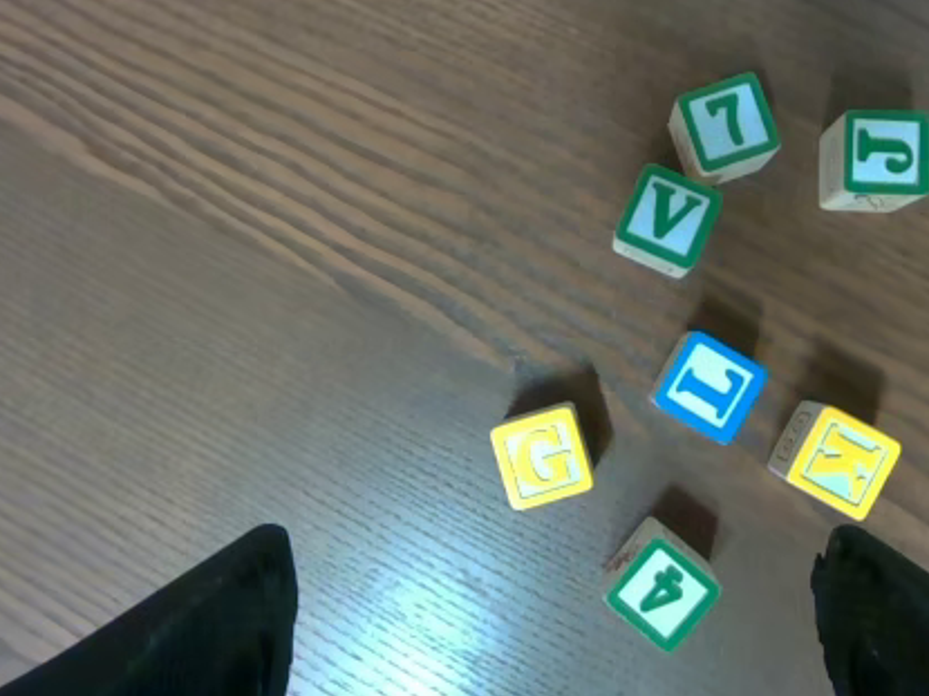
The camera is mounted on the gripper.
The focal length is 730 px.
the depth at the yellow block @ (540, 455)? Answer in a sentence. The distance between the lens and the yellow block @ (540, 455) is 255 millimetres.
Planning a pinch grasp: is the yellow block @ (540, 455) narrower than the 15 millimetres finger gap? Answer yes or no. no
